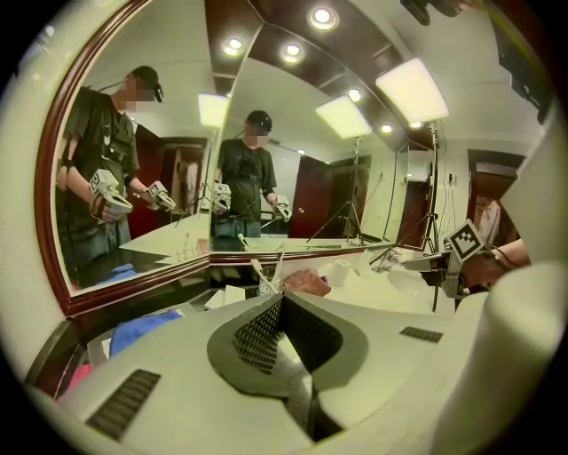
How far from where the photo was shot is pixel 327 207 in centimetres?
226.7

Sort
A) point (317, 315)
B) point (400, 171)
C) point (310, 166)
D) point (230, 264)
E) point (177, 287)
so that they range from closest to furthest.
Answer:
point (317, 315), point (177, 287), point (230, 264), point (400, 171), point (310, 166)

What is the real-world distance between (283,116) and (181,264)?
1.881 meters

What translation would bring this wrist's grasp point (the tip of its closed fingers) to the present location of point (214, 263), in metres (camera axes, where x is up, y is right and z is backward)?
(-0.068, -0.214, -0.275)

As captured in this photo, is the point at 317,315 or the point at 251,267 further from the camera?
the point at 251,267

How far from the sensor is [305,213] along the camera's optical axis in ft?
6.931

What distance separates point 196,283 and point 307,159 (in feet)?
7.065

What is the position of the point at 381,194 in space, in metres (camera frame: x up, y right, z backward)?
(0.379, 1.249, -1.415)

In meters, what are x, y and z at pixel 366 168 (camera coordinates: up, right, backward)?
(0.779, 1.195, -1.586)

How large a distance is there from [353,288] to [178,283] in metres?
0.652

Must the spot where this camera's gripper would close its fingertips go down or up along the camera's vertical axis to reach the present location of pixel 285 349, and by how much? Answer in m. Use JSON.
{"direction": "down", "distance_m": 0.233}

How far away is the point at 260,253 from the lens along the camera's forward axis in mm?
453

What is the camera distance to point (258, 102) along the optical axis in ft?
3.928

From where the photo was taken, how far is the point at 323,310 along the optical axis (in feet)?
0.244

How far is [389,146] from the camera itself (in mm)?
1160

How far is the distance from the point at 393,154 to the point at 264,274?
1961 millimetres

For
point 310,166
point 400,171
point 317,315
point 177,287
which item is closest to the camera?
point 317,315

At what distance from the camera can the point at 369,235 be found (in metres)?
1.520

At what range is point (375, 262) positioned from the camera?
0.812 metres

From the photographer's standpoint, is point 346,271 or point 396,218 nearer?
point 346,271

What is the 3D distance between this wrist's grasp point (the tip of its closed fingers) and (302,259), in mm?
443

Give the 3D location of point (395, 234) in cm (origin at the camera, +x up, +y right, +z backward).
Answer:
(-10.9, 131.6, -125.9)

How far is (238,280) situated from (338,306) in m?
0.425

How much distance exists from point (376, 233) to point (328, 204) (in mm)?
1009

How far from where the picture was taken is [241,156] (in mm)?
887

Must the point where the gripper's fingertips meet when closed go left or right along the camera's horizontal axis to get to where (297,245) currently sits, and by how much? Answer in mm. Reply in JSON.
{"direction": "right", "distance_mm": 132}

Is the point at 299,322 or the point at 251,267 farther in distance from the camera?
the point at 251,267
